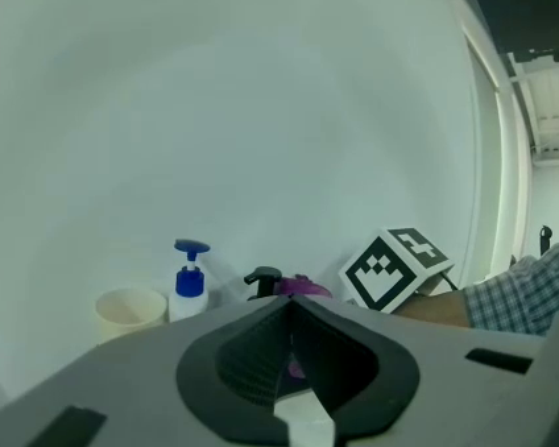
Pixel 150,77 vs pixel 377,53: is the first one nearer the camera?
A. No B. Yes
B. Yes
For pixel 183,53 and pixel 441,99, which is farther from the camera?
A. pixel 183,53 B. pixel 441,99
B. pixel 441,99
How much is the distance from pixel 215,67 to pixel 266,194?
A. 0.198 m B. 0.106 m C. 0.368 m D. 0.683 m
A. 0.198 m
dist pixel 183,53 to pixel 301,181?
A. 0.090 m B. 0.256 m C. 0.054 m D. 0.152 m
B. 0.256 m
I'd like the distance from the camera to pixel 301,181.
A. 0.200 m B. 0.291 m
B. 0.291 m
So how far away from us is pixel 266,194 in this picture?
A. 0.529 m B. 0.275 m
B. 0.275 m
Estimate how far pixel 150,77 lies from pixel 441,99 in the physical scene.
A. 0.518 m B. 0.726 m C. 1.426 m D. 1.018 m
B. 0.726 m
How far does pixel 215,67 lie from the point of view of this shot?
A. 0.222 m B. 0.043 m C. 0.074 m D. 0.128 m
A. 0.222 m
